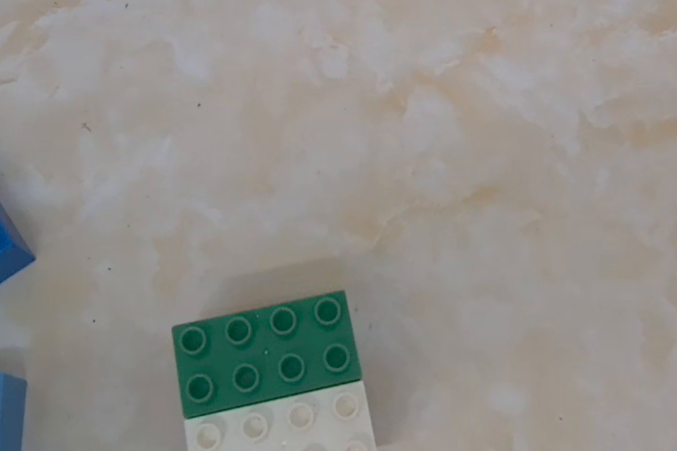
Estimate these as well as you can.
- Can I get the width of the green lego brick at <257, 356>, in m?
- ~0.031 meters
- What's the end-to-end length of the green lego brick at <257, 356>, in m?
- ~0.064 meters
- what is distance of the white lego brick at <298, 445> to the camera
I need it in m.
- ~0.239 meters
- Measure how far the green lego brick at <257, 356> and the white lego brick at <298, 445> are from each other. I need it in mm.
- ~34 millimeters
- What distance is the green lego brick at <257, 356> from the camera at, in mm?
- ~247 millimeters
